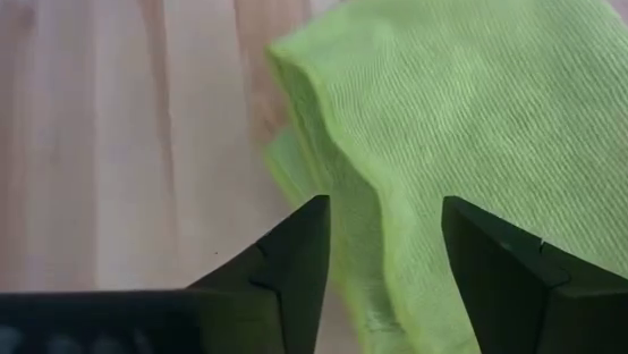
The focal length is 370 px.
Query: What is the two-direction offset between the gripper axis and the green towel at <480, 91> (cm)? Number only. Positive means right and up.
Result: 3.9, 2.4
Query: Robot, how far forward along the tool axis is the green towel from your fingertips (cm)? Number only.
Result: 5.7
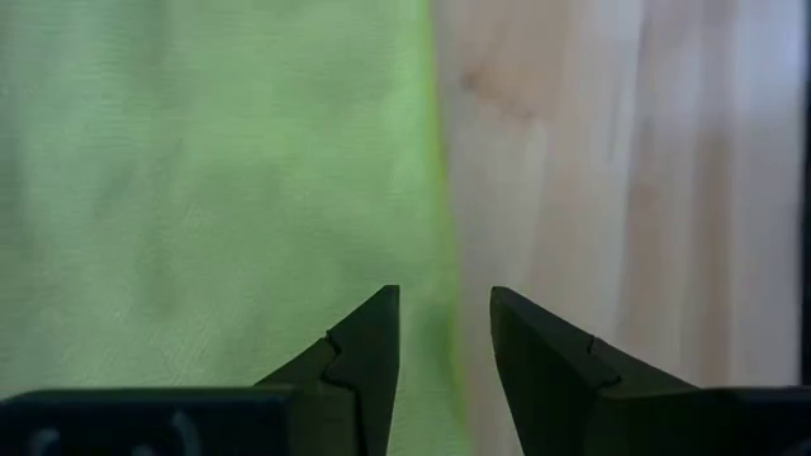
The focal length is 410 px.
Query: What is the two-direction offset between the gripper axis and the green towel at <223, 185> (cm)? Number only. Positive means right and up.
Result: -6.1, 2.9
Query: Robot, how far forward along the tool axis is the green towel from your fingertips (cm)? Number only.
Result: 1.4
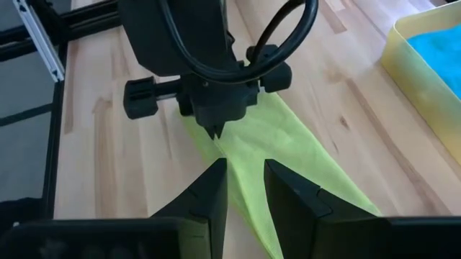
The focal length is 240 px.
Query: What is the two-direction offset between the gripper axis and the cloth at <437, 45> (cm)? Number only. Use signs: + is right and up.
Result: 28.9, 4.9
Query: Robot, how far forward along the tool axis is the cloth at <437, 45> from your fingertips (cm)? Number only.
Result: 26.1
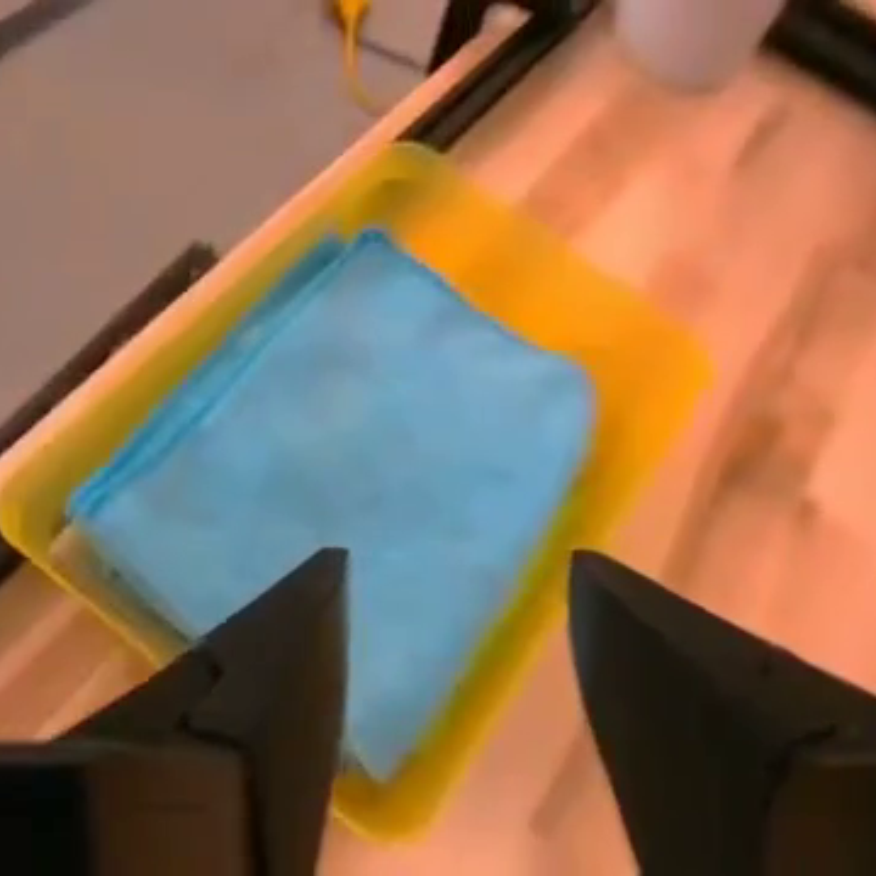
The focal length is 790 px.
Query: What is the two-direction offset between the gripper axis and the yellow bin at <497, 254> (cm)? Number only. Use signs: + is right and up.
Result: 4.8, 0.7
Query: Robot, how far forward along the tool axis is the yellow bin from your fingertips (cm)? Number only.
Result: 34.5
